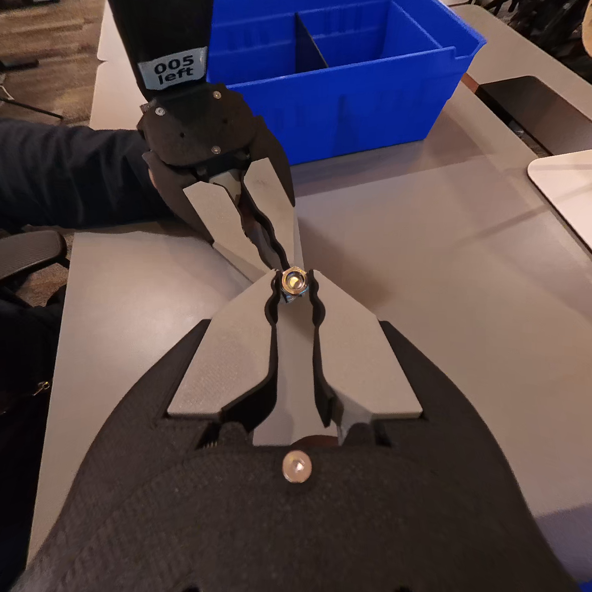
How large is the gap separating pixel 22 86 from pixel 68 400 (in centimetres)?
296.3

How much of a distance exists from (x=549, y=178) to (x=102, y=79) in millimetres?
686

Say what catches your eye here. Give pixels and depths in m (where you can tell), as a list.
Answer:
- small silver nut [285,281]
- blue divided bin [352,105]: 0.268 m

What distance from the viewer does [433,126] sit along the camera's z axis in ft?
1.16

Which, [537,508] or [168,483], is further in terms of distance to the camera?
[537,508]

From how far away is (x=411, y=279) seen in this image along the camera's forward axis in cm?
25.2

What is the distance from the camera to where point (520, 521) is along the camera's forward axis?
0.151 feet

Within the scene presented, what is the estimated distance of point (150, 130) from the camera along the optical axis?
16.0 cm

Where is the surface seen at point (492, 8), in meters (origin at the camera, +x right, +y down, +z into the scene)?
(1.548, -2.262, 1.956)

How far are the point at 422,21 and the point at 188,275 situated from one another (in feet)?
1.39

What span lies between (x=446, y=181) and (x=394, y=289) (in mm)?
172

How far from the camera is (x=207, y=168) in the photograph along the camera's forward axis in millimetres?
169

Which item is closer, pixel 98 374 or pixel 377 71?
pixel 98 374

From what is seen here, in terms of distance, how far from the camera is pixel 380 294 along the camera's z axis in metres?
0.25

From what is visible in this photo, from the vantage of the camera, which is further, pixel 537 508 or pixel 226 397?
pixel 537 508

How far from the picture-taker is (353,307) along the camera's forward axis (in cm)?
10.2

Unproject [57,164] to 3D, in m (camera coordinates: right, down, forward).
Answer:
(-0.239, -0.132, 0.249)

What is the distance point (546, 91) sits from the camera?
37.9 centimetres
